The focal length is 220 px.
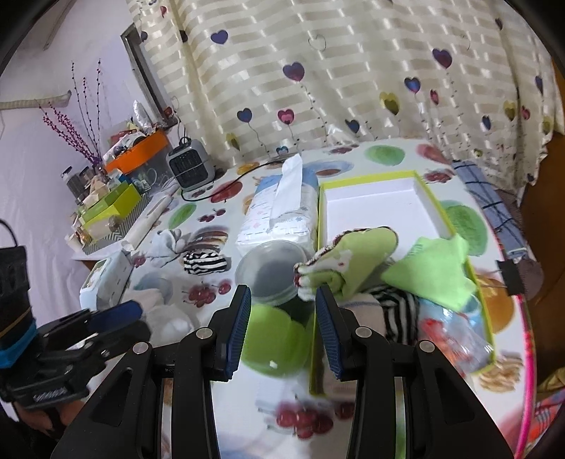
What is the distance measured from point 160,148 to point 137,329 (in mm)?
818

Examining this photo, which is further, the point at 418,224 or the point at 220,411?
the point at 418,224

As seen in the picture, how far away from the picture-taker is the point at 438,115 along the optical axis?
440mm

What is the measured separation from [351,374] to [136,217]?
0.777 meters

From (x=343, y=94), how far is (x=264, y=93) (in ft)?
0.743

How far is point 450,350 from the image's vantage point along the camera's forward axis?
0.096 m

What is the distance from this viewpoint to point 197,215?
0.456 meters

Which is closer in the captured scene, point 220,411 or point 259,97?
point 220,411

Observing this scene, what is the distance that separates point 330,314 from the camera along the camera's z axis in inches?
3.62

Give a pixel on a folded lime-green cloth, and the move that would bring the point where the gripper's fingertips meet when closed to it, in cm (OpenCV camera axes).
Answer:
[434,272], offset (12.9, -0.6, 1.9)

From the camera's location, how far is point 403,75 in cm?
38.0

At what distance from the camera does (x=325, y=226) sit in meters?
0.282

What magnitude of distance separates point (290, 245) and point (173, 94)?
0.629 meters

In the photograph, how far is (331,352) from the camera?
0.079 meters

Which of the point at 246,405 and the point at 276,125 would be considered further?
the point at 276,125

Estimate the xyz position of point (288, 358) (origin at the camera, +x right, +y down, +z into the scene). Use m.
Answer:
(0.005, 0.086, 0.137)

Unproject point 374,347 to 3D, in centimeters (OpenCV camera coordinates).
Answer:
(3.4, 4.1, 6.7)

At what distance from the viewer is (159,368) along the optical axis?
6.3 cm
